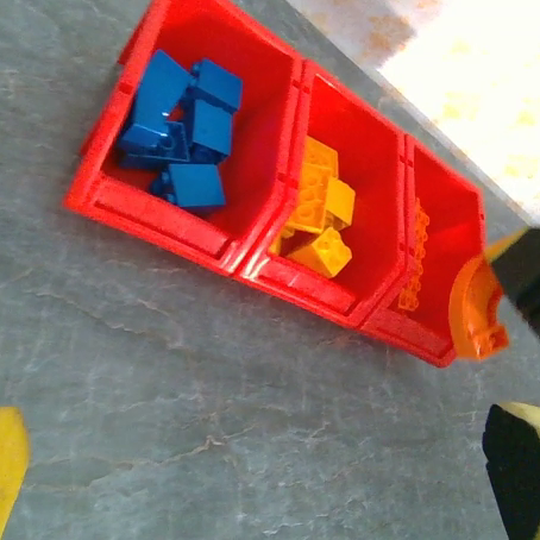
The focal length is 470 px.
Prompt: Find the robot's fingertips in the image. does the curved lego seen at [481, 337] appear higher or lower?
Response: higher

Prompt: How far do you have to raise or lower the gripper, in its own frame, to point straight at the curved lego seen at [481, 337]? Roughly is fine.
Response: 116 mm down

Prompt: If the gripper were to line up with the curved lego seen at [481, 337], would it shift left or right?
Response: right

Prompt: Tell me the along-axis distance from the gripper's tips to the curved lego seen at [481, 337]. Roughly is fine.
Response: around 194 mm

